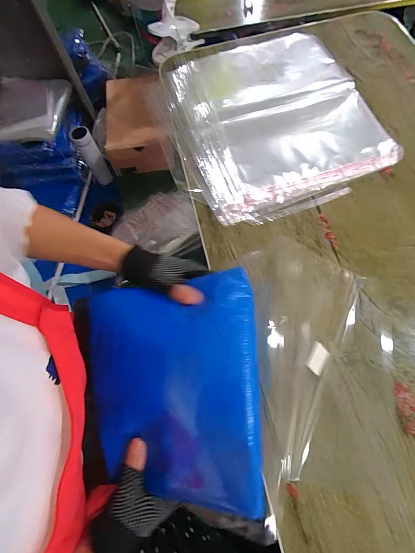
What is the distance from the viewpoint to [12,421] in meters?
0.215

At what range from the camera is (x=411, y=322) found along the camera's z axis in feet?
1.438

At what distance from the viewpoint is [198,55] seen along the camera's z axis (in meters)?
0.728

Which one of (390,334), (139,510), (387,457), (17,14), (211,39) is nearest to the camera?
(139,510)

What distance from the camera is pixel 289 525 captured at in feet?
1.177

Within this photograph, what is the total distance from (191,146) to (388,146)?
38.6 cm

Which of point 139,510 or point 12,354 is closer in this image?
point 12,354

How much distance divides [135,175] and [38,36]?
52.3 centimetres

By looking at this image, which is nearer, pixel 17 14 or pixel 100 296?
pixel 100 296

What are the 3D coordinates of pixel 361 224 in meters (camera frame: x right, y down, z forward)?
(0.272, -0.092, 0.510)

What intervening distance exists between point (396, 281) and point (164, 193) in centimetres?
87.2

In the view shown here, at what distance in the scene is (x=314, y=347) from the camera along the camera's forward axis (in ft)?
1.346

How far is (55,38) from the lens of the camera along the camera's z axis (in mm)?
991

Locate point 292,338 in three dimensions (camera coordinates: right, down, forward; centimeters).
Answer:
(12.4, 9.0, 42.3)

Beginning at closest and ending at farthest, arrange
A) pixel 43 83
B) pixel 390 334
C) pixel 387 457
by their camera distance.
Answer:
pixel 387 457 < pixel 390 334 < pixel 43 83

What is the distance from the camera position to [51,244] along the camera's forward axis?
1.279 feet

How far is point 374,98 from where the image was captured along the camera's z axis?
639 mm

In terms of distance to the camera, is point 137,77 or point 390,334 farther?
point 137,77

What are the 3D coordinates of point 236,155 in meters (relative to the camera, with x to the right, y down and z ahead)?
(0.060, -0.247, 0.593)

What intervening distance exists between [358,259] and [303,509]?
36.8cm

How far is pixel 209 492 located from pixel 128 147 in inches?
43.10

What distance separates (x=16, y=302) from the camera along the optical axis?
0.804 ft

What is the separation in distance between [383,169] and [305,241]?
0.219 metres
